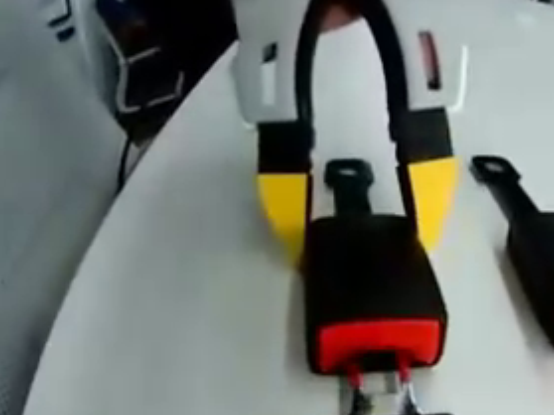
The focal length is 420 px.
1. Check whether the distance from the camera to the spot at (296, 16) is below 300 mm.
yes
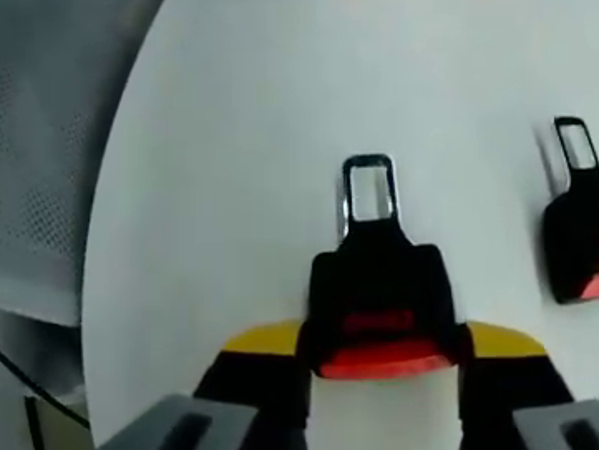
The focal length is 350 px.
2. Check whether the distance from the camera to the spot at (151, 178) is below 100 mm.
no
